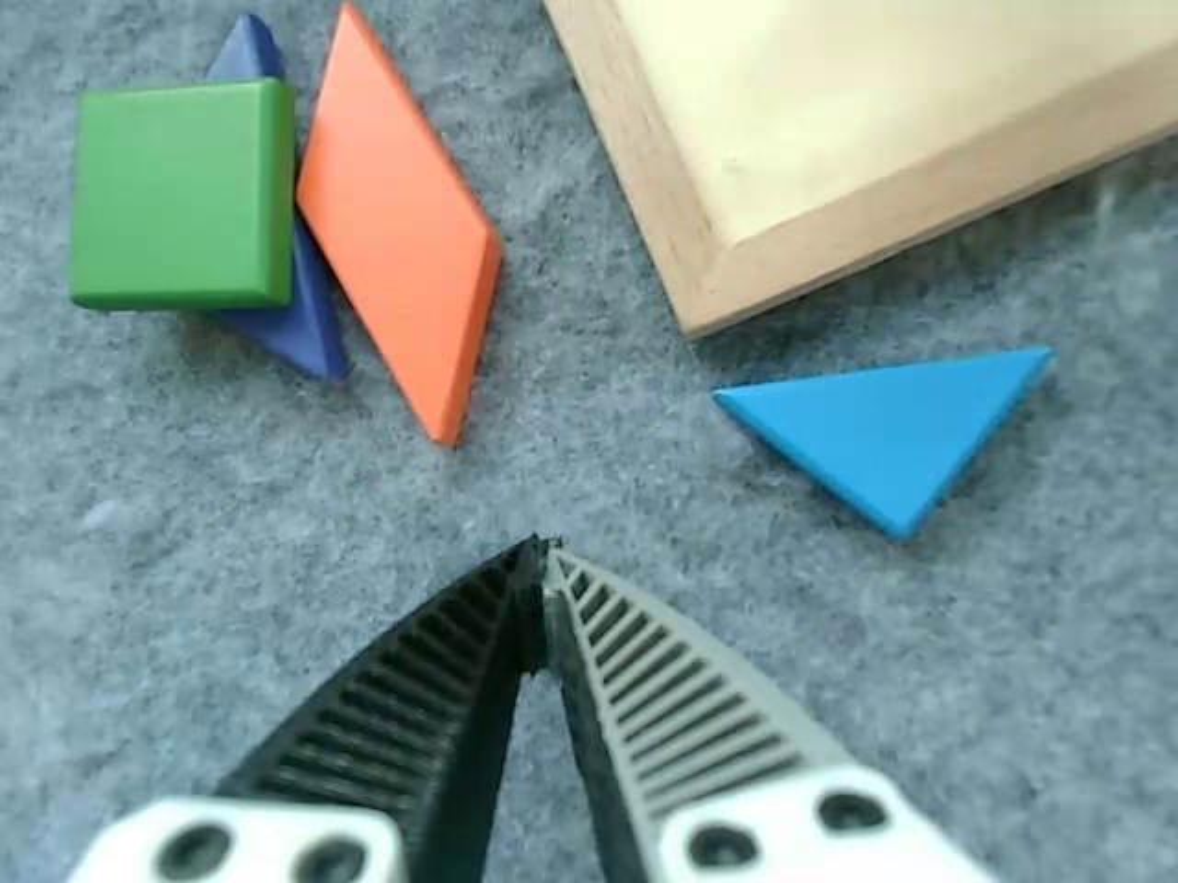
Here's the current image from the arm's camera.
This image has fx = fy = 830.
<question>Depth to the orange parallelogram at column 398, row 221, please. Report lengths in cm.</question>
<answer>roughly 12.9cm</answer>
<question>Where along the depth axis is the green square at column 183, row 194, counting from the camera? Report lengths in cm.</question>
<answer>roughly 12.7cm</answer>
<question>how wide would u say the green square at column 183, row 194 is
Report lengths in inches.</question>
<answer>roughly 1.4in</answer>
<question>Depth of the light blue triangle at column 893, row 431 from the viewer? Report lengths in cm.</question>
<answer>roughly 11.2cm</answer>
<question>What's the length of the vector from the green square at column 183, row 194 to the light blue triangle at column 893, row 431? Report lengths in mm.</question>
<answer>roughly 110mm</answer>
